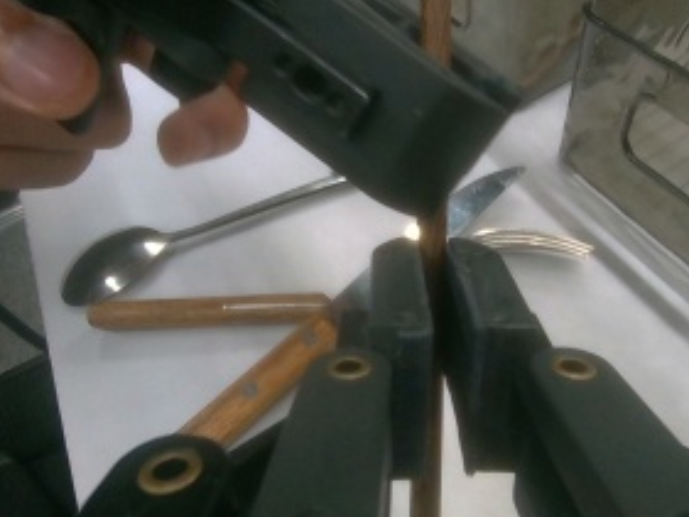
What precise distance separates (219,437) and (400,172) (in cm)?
13.7

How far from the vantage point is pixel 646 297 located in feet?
0.655

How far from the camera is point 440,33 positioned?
0.283ft

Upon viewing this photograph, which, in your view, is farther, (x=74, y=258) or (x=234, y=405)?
(x=74, y=258)

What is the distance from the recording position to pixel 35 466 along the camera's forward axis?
305mm

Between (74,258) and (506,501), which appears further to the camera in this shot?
(74,258)

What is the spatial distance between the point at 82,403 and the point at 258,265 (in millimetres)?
87

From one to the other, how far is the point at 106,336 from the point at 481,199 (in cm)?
16.8

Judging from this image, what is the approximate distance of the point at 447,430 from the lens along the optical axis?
7.31 inches

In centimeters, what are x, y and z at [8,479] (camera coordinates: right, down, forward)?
(-17.5, 11.6, 29.5)

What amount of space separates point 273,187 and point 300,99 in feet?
0.602

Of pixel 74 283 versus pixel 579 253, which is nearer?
pixel 579 253

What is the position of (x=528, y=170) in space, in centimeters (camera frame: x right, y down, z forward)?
(8.7, -4.2, 24.5)

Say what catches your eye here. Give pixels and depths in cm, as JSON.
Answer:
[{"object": "fork", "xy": [528, 241], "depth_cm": 21.6}, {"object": "wooden-handled knife", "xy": [270, 381], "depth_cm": 19.2}, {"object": "spoon", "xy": [128, 256], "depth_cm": 24.7}]

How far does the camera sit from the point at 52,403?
35.7cm

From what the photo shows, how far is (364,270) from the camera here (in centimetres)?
21.1

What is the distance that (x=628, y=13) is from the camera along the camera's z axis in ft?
0.646

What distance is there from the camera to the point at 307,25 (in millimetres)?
80
